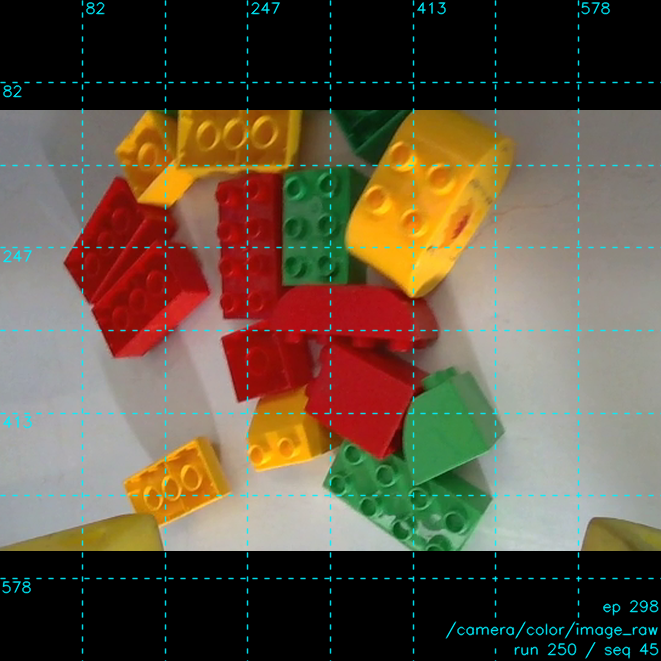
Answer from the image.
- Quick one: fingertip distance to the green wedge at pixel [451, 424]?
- Roughly 81 mm.
